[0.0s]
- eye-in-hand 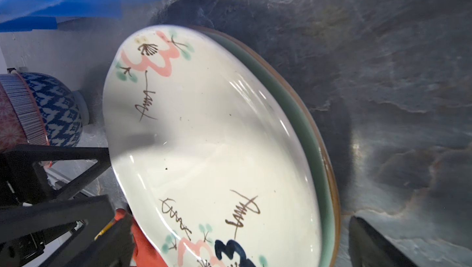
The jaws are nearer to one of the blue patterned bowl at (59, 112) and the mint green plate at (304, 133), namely the mint green plate.
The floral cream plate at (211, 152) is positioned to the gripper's left.
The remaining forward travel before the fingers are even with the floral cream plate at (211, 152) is 66 mm.
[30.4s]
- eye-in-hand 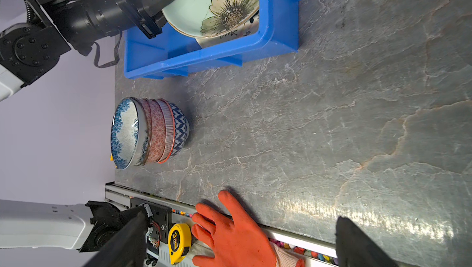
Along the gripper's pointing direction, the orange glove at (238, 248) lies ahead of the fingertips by 150 mm.
